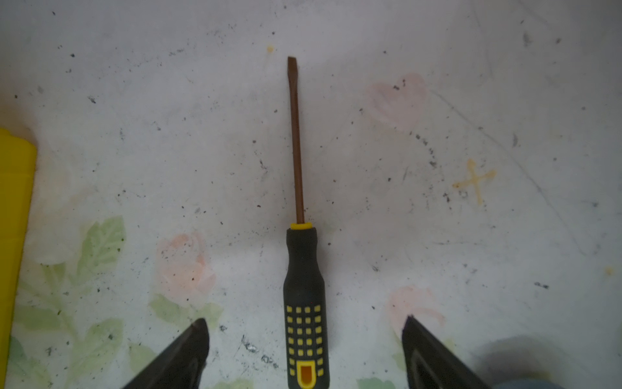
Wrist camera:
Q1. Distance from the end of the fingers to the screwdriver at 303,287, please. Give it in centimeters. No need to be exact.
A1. 3 cm

